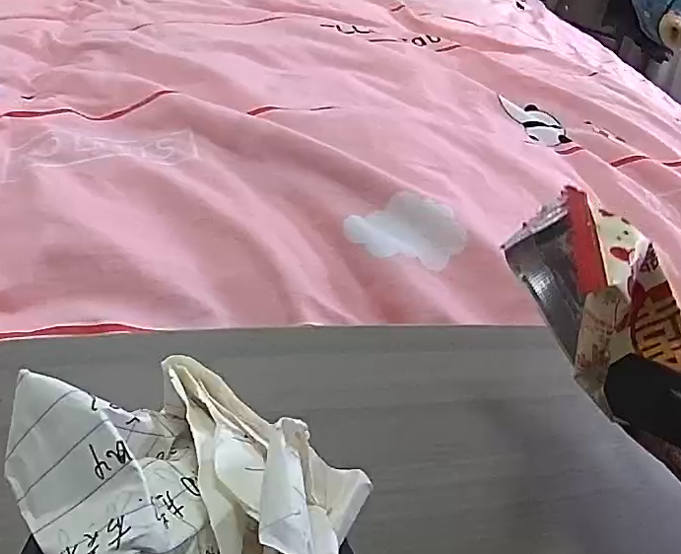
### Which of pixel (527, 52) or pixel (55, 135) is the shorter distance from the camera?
pixel (55, 135)

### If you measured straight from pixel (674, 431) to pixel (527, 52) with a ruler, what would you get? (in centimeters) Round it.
81

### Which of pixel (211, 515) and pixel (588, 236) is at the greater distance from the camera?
pixel (588, 236)

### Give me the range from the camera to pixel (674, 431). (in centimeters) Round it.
14

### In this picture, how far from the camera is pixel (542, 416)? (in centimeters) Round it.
21

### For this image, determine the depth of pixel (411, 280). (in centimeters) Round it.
36

